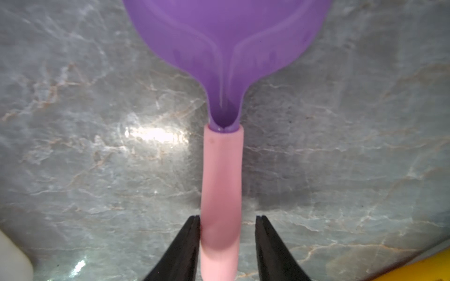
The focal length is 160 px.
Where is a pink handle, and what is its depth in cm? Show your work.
Pixel: (225, 247)
Endpoints: (201, 202), (241, 203)
Size in pixels = √((241 - 201)² + (203 - 202)²) = 40 px
True size ≈ 2.1 cm
Depth = focal length · true size / size in pixels = 160 · 2.1 / 40 = 8.4 cm
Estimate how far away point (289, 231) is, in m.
0.113
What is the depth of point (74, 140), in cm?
8.5
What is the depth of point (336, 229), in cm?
11.1
